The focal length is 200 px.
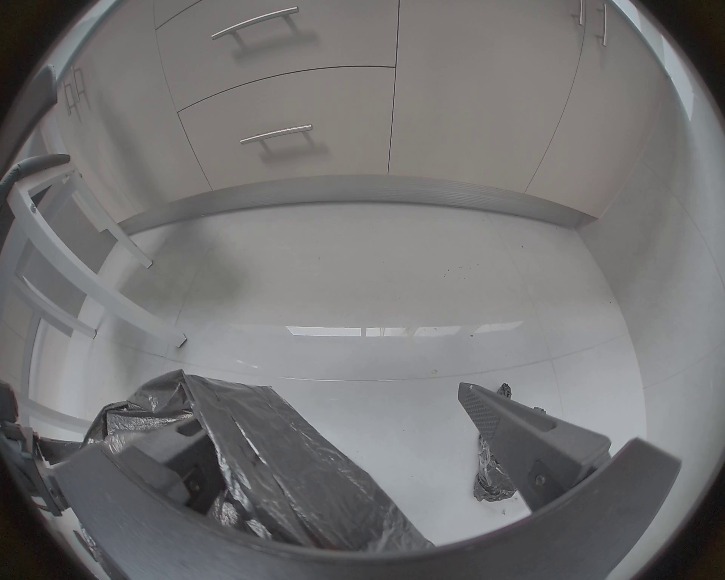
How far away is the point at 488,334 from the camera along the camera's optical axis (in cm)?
32.4

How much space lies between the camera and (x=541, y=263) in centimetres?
42.0

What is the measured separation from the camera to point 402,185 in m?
0.468

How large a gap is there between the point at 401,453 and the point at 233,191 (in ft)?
2.315

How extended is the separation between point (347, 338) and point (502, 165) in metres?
0.514

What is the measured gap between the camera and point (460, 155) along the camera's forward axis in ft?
1.142

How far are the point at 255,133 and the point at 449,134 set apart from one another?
15.71 inches

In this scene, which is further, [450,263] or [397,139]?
[450,263]

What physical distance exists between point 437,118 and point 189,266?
675mm

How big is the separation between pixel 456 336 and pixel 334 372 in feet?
0.718

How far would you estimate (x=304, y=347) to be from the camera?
314 mm

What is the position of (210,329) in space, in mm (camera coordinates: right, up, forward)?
(-304, -79, 324)

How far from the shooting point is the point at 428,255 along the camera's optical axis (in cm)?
42.1

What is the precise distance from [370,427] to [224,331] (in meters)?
0.312

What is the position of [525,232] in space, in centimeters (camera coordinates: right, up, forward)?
(50.5, 18.1, 48.6)

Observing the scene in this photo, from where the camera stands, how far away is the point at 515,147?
0.304 meters

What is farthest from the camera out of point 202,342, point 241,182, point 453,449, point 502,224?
point 502,224

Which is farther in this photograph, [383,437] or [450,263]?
[450,263]

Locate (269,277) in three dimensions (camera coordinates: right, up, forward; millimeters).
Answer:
(-199, 28, 390)

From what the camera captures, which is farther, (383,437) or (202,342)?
(202,342)

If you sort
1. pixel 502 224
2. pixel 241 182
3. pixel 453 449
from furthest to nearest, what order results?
pixel 502 224 → pixel 241 182 → pixel 453 449

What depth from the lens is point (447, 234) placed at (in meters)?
0.463

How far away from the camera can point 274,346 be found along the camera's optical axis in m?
0.313
